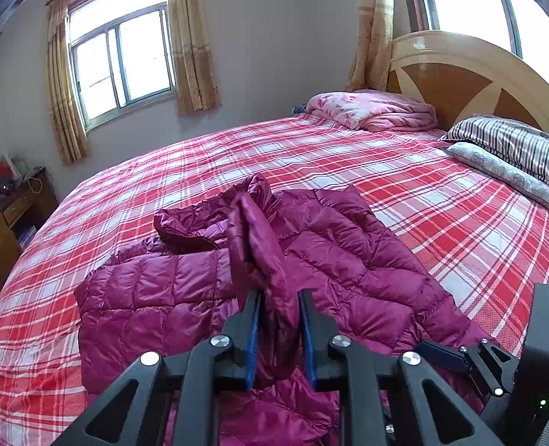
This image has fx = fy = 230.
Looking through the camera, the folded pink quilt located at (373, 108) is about 0.828 m away.
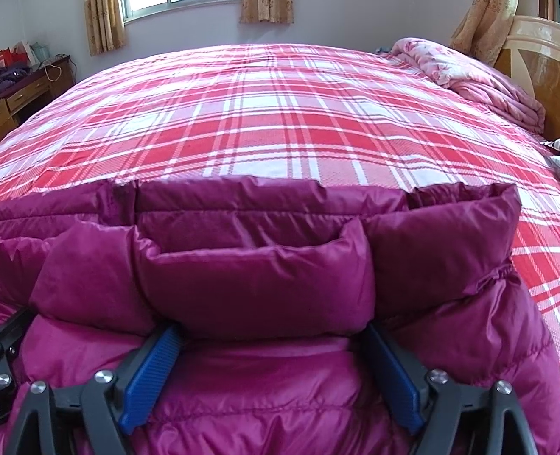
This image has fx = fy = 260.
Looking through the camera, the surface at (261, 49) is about 0.783 m away.
